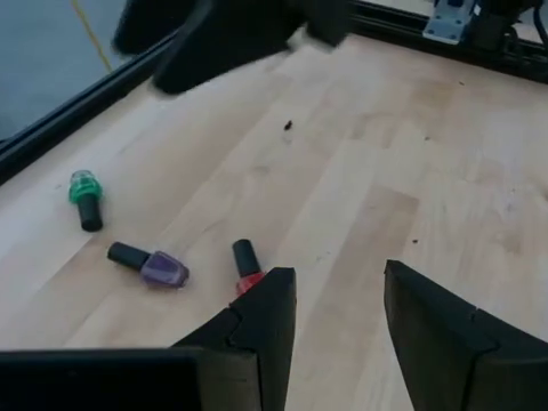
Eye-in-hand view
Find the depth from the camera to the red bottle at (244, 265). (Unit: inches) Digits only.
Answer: 10.8
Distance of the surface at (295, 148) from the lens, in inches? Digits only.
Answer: 14.9
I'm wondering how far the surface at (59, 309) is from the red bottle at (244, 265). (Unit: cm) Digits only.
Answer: 13.2
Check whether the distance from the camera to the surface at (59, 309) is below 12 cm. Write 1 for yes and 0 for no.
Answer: 0
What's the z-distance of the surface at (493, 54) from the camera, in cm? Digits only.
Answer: 47.1
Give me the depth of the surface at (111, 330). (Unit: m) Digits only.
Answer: 0.260
